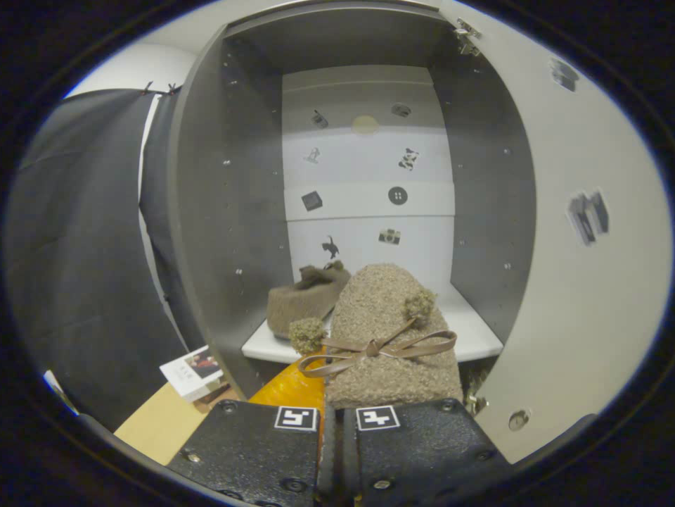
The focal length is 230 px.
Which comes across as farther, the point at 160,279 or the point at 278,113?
the point at 160,279

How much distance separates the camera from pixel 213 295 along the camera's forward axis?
0.745 feet

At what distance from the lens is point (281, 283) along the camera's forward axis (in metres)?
0.429

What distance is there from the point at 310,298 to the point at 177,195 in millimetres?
215

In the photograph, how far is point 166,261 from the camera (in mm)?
740

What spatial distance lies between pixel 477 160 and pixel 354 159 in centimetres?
24.1

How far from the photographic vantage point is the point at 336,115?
41.4 centimetres

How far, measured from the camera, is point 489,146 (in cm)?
24.3

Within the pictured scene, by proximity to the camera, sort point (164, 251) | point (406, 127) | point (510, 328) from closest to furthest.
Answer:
point (510, 328), point (406, 127), point (164, 251)

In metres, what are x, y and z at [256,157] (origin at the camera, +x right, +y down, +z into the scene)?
(-0.130, -0.179, 0.327)

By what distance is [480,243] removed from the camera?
0.323 m

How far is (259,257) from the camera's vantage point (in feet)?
1.118

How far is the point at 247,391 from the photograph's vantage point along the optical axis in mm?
254

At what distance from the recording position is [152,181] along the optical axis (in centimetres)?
69.0

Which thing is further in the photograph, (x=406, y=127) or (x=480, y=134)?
(x=406, y=127)

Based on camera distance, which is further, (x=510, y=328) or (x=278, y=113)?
(x=278, y=113)

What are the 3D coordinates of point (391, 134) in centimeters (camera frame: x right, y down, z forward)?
(11.2, -28.6, 41.2)

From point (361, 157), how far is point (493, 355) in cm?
45.8

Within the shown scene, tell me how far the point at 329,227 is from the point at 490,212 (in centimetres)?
31.1

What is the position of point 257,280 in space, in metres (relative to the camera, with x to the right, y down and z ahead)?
(-0.121, 0.046, 0.334)

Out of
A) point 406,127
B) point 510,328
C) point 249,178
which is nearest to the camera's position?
point 510,328

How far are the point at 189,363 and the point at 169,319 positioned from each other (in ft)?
1.658

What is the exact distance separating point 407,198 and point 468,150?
6.69 inches
